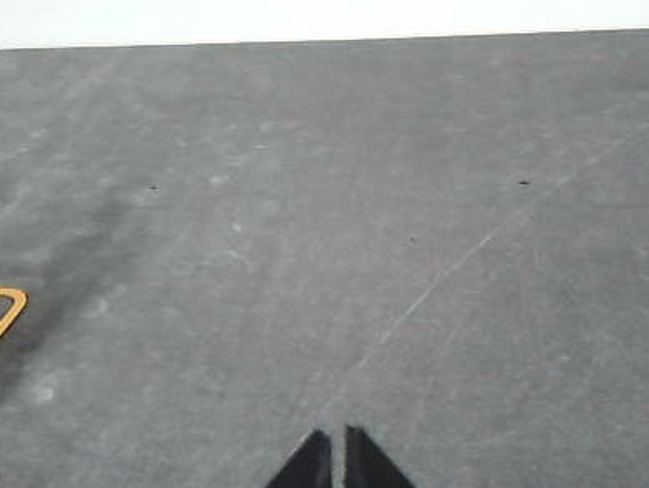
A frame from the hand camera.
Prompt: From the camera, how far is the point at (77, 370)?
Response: about 35.5 centimetres

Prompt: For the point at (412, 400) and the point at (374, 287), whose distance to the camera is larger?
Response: the point at (374, 287)

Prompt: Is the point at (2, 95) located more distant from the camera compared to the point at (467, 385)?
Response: yes

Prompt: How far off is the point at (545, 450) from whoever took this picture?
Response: about 29.7 centimetres

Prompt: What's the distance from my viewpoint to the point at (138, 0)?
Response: about 68.7 centimetres

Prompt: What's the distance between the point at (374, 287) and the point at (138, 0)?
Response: about 43.6 centimetres

